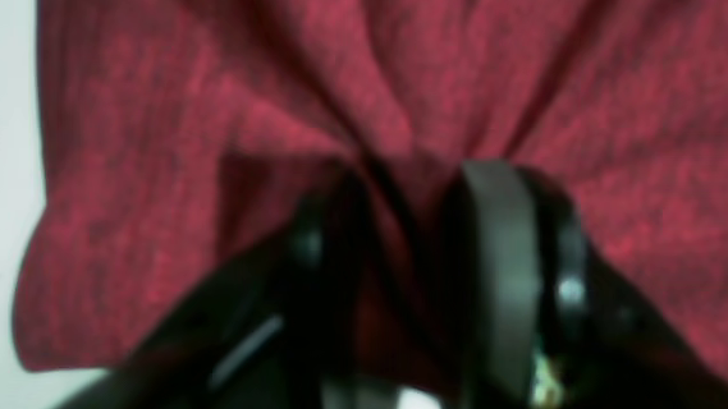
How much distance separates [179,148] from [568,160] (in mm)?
73

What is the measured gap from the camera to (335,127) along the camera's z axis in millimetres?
130

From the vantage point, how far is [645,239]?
0.385ft

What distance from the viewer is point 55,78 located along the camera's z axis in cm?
14.3

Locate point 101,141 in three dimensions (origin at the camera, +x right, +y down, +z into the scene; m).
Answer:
(-0.050, -0.012, 0.141)

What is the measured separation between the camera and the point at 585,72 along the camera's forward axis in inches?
5.02

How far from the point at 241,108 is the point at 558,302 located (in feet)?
0.25

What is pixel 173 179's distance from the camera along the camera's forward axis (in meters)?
0.14

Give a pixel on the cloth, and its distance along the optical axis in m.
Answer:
(623, 32), 0.128 m

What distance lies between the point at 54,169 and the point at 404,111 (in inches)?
2.72

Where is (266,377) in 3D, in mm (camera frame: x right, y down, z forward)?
(-12, 22, 86)

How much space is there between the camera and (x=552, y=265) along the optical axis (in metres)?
0.08

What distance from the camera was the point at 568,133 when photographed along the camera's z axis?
126 mm

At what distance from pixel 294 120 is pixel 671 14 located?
0.240ft

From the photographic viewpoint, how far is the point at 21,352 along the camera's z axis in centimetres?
13.9
